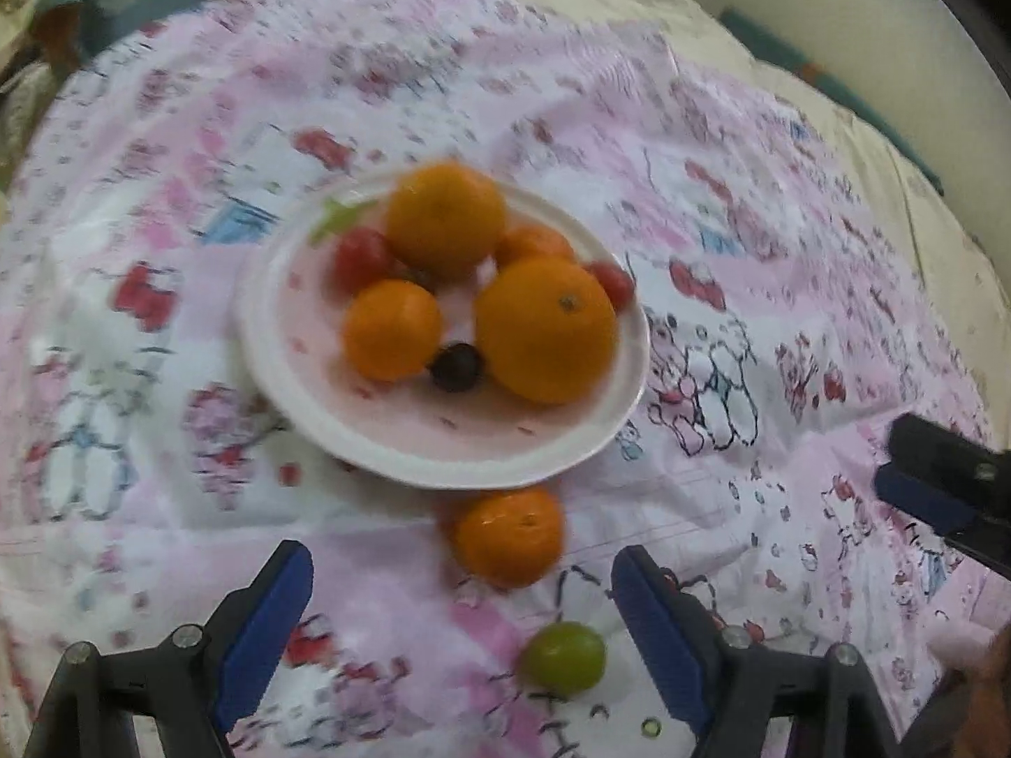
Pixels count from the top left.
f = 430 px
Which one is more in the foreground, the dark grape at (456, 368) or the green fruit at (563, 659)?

The green fruit

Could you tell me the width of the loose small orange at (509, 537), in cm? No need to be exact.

4 cm

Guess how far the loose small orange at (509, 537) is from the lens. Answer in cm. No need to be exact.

15 cm

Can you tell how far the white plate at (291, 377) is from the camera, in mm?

164 mm

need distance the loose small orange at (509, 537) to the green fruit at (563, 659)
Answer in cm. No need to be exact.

5 cm

